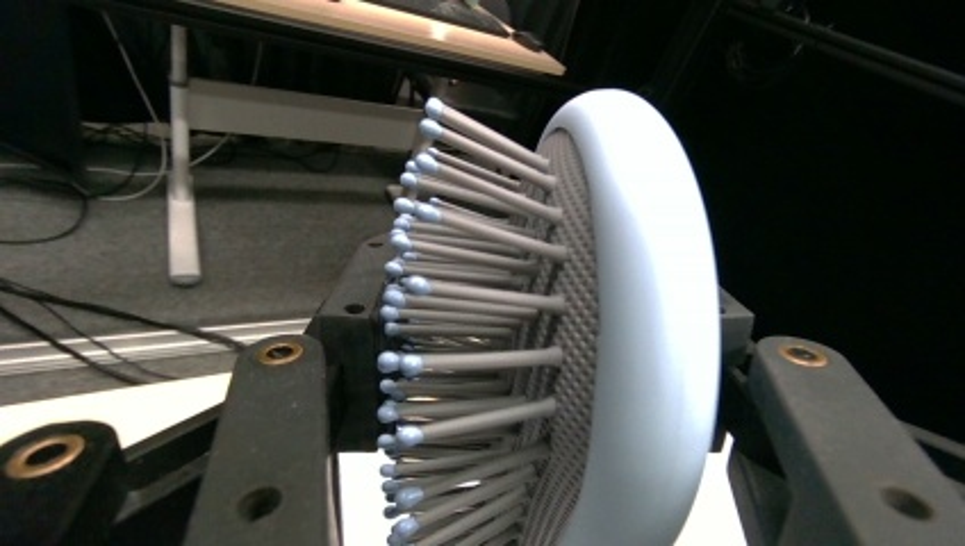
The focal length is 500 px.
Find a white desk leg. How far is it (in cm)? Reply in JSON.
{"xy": [183, 219], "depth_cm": 137.5}
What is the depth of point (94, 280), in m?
1.17
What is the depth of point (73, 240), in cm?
124.5
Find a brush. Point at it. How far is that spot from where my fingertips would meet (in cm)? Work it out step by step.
Where the fingertips would meet: pixel (526, 282), depth ≈ 11.2 cm
Brush: pixel (547, 362), depth ≈ 7.9 cm
Forward = object depth − fingertip depth = 7.9 − 11.2 = -3.3 cm
Right of the fingertips ≈ 0.1 cm
Down from the fingertips ≈ 1.2 cm
Straight-line distance = √(forward² + right² + down²) = √((-3.3)² + 0.1² + 1.2²) = 3.5 cm
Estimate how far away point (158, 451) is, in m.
0.07
